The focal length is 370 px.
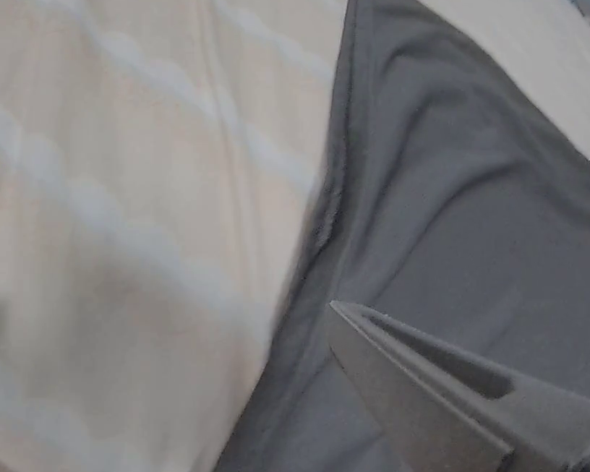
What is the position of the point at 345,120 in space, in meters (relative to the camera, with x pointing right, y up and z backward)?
(0.031, 0.064, -0.217)

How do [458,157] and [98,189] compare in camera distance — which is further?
[458,157]

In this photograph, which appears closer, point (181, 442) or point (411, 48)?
point (181, 442)

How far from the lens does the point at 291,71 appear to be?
0.689 feet

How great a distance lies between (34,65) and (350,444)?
21.6 cm

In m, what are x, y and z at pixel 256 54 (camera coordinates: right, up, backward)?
(-0.017, 0.101, -0.199)

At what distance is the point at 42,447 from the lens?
11.0 centimetres

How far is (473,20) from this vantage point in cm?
40.7

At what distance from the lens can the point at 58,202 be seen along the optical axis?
122mm

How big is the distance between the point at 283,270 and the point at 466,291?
127mm

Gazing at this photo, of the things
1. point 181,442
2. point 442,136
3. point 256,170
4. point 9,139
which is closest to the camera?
point 9,139

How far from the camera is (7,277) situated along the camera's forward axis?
0.11 metres

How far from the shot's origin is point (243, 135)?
0.586 ft

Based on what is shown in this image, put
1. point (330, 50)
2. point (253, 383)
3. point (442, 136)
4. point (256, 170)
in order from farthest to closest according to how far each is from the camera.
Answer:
point (442, 136) > point (330, 50) > point (256, 170) > point (253, 383)

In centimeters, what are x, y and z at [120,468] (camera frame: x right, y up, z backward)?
(-5.5, -8.9, -12.3)

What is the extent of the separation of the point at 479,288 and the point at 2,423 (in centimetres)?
25.4

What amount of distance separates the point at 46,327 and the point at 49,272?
0.02 metres

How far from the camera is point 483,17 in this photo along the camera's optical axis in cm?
43.2

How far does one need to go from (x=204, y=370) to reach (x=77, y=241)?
2.72 inches

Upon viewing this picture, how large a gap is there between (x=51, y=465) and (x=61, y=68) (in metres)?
0.16

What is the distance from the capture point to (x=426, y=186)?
0.788ft

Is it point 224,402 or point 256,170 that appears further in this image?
point 256,170

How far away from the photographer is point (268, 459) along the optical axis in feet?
0.48
